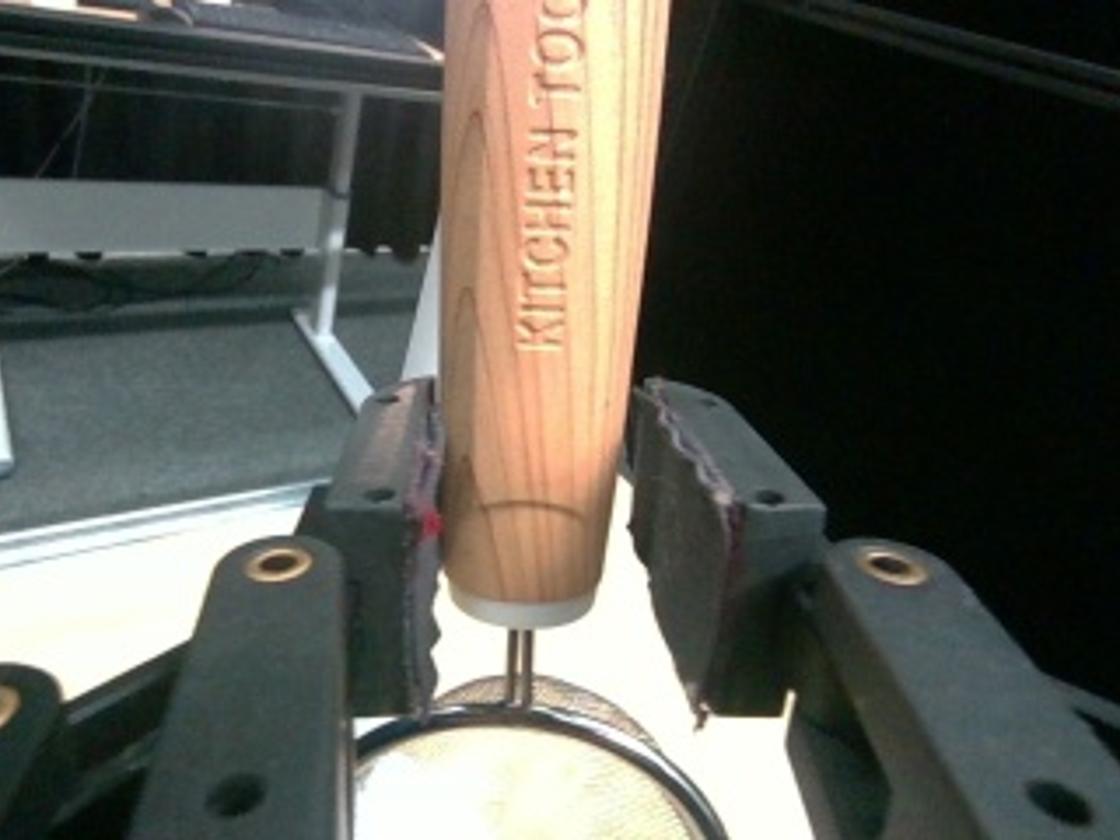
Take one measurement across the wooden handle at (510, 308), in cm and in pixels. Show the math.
True size ≈ 2.3 cm
Endpoints: (443, 304), (635, 317)
Apparent size = √((635 − 443)² + (317 − 304)²) = 192 px
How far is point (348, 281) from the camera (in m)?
2.366
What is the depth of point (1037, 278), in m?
0.973
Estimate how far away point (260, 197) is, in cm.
174.2
